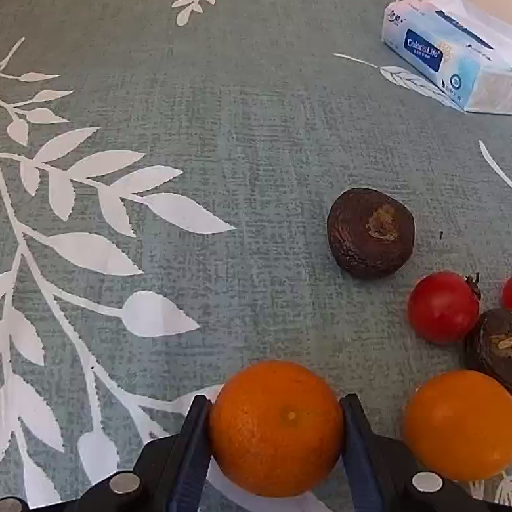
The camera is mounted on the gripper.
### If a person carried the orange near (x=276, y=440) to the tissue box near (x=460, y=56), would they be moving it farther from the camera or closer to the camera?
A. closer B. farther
B. farther

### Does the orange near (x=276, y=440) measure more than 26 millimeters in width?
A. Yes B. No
A. Yes

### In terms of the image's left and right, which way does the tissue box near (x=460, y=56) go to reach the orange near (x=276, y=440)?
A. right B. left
B. left

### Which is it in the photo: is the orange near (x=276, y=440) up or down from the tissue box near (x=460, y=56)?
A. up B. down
B. down

